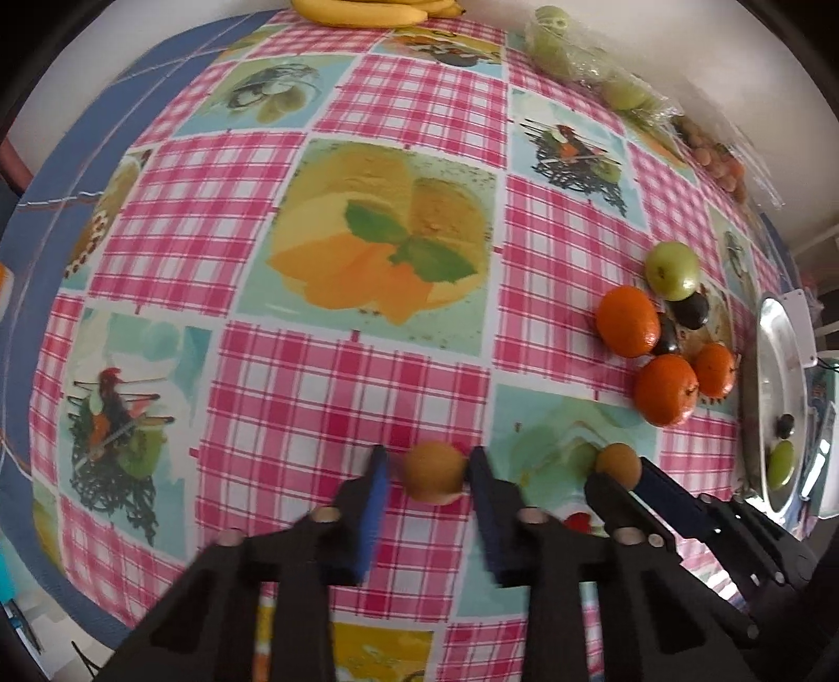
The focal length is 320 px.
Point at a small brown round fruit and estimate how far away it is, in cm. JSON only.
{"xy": [434, 472], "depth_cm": 11.3}
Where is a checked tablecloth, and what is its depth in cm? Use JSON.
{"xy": [294, 398], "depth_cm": 12.9}
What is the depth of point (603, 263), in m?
0.170
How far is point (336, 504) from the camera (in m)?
0.086
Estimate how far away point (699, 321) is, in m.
0.163
